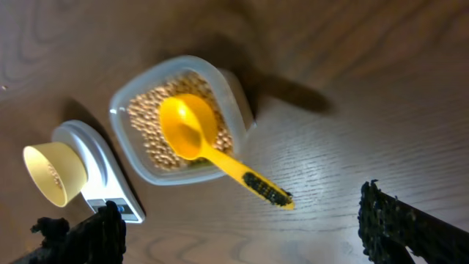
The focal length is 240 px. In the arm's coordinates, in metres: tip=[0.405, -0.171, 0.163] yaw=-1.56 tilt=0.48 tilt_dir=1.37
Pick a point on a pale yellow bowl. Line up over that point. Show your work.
Pale yellow bowl: pixel (54, 153)
Going straight down, the gripper lands at: (311, 115)
Offset right in the image: about -0.384 m
Offset up in the image: about -0.097 m
Image right, in the arm's axes = (cos(yaw), sin(yaw)) = (cos(-1.56), sin(-1.56)) = (0.011, -1.000)
Image up, in the arm's axes = (-sin(yaw), cos(yaw)) = (1.000, 0.011)
Move = offset right * image right + offset up * image up = -0.384 * (0.011, -1.000) + (-0.097) * (1.000, 0.011) = (-0.101, 0.383) m
Target = tip + move = (0.405, -0.171) + (-0.101, 0.383) = (0.304, 0.212) m
Distance to move = sqrt((-0.101)^2 + 0.383^2) = 0.396 m
Lined up before moving (within 0.02 m)? 0.396 >= 0.02, so no
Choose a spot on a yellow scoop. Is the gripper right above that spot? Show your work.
Yellow scoop: pixel (187, 120)
Going straight down, the gripper lands at: (311, 115)
Offset right in the image: about -0.102 m
Offset up in the image: about -0.001 m
Image right, in the arm's axes = (cos(yaw), sin(yaw)) = (cos(-1.56), sin(-1.56)) = (0.011, -1.000)
Image up, in the arm's axes = (-sin(yaw), cos(yaw)) = (1.000, 0.011)
Move = offset right * image right + offset up * image up = -0.102 * (0.011, -1.000) + (-0.001) * (1.000, 0.011) = (-0.002, 0.102) m
Target = tip + move = (0.405, -0.171) + (-0.002, 0.102) = (0.403, -0.069) m
Distance to move = sqrt((-0.002)^2 + 0.102^2) = 0.102 m
Lined up (within 0.02 m)? 0.102 >= 0.02, so no
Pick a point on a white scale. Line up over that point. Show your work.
White scale: pixel (106, 187)
Going straight down, the gripper lands at: (311, 115)
Offset right in the image: about -0.346 m
Offset up in the image: about -0.178 m
Image right, in the arm's axes = (cos(yaw), sin(yaw)) = (cos(-1.56), sin(-1.56)) = (0.011, -1.000)
Image up, in the arm's axes = (-sin(yaw), cos(yaw)) = (1.000, 0.011)
Move = offset right * image right + offset up * image up = -0.346 * (0.011, -1.000) + (-0.178) * (1.000, 0.011) = (-0.182, 0.344) m
Target = tip + move = (0.405, -0.171) + (-0.182, 0.344) = (0.223, 0.173) m
Distance to move = sqrt((-0.182)^2 + 0.344^2) = 0.389 m
Lined up before moving (within 0.02 m)? 0.389 >= 0.02, so no
